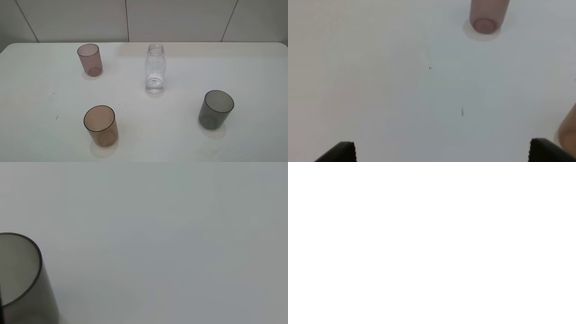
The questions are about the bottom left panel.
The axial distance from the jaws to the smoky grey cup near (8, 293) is 23.0 cm.
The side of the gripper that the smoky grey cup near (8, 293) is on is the left.
